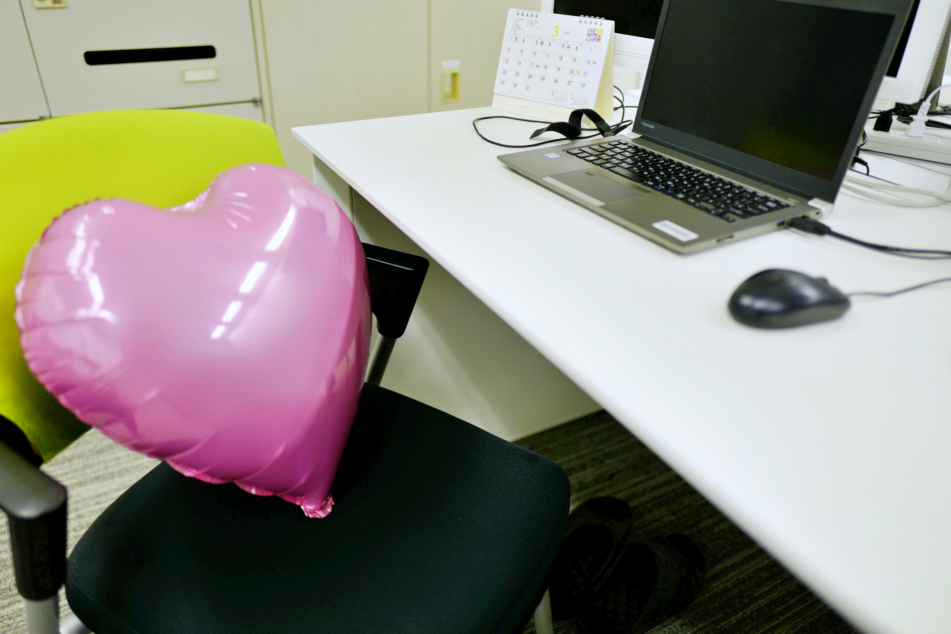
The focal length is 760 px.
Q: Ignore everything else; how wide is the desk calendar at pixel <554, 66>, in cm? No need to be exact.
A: Approximately 18 centimeters.
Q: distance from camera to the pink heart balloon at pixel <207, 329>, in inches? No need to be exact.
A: Approximately 25 inches.
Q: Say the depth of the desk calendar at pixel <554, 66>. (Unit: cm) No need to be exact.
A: Approximately 122 centimeters.
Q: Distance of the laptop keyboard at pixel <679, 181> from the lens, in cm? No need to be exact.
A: Approximately 90 centimeters.
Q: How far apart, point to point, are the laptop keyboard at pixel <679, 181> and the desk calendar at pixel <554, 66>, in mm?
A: Approximately 413 millimeters.
